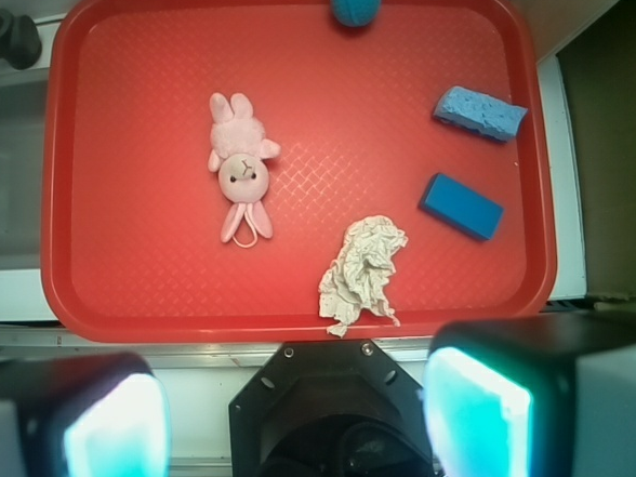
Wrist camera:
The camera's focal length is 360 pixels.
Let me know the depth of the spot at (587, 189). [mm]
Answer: Its depth is about 308 millimetres.
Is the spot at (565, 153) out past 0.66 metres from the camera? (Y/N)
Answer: N
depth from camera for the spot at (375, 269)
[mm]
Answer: The spot at (375, 269) sits about 264 millimetres away.
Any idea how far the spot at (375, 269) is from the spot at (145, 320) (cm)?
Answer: About 18.4 centimetres, straight-line.
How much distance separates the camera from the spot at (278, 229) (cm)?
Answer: 28.8 centimetres from the camera.
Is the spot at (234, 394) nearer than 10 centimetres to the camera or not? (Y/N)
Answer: N
